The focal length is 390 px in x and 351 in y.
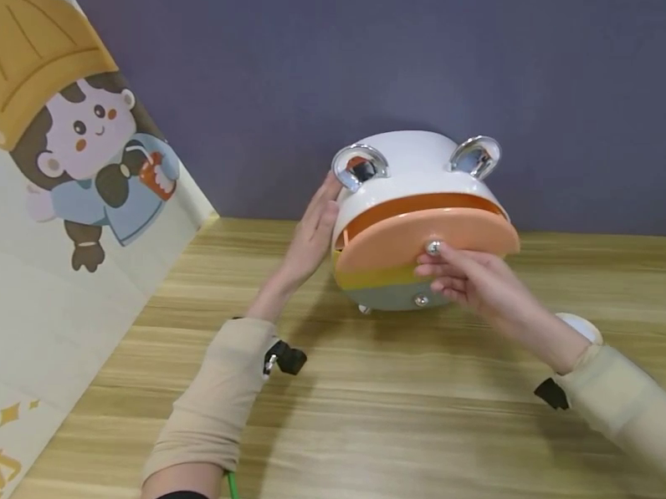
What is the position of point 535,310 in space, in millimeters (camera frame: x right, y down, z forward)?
(184, 63, 335)

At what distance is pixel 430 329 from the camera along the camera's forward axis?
570 millimetres

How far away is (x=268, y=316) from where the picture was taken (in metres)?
0.454

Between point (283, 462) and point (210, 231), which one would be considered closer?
point (283, 462)

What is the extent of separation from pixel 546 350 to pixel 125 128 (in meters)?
0.618

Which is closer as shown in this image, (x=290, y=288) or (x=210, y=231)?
(x=290, y=288)

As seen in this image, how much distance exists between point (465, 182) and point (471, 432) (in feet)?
1.091

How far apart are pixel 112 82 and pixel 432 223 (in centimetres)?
47.5

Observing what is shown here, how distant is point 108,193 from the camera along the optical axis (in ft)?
1.887

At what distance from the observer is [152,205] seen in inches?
26.06

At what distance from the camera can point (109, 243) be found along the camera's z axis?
58.4cm

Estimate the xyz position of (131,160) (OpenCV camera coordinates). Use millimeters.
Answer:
(-287, -143, 613)

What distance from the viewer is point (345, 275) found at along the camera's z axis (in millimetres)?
464

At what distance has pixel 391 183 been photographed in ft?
1.463

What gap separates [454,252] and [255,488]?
1.185 ft

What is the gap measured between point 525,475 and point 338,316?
330 millimetres

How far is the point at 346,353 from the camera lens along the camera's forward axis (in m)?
0.561

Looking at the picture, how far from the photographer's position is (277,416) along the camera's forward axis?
502 mm

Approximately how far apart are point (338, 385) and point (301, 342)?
0.093 meters

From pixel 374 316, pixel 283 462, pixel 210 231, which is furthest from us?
pixel 210 231

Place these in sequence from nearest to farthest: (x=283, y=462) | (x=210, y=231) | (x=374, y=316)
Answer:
1. (x=283, y=462)
2. (x=374, y=316)
3. (x=210, y=231)

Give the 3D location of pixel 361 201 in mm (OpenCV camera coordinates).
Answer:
(34, -63, 457)
